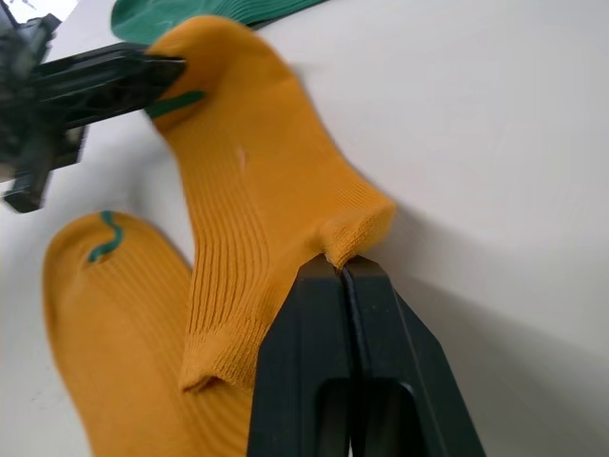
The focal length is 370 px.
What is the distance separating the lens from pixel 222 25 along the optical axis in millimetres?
185

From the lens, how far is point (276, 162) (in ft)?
0.533

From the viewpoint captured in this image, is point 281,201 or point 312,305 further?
point 281,201

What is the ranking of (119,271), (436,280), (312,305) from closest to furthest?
(312,305)
(436,280)
(119,271)

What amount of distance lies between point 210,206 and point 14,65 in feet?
0.382

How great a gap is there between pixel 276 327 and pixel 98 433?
111 mm

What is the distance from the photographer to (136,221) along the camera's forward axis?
194 millimetres

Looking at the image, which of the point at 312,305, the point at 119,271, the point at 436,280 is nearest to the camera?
the point at 312,305

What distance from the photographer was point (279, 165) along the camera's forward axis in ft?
0.527

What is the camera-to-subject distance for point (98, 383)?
146 millimetres

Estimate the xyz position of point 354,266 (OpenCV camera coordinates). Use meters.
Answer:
(0.011, 0.008, 0.080)

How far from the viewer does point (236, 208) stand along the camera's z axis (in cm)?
15.7

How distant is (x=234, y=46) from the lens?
7.48 inches

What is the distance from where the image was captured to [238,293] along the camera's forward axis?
0.127m

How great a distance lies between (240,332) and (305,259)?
2.8cm

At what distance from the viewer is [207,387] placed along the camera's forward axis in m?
0.112

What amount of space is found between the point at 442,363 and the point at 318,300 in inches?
0.91

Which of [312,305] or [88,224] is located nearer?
[312,305]

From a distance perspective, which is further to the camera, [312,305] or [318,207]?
[318,207]

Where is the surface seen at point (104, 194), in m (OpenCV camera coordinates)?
(-0.134, -0.022, 0.247)

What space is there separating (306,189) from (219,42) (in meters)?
0.100

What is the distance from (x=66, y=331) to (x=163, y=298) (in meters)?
0.059

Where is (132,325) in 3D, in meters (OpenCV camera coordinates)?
(-0.070, 0.040, 0.151)
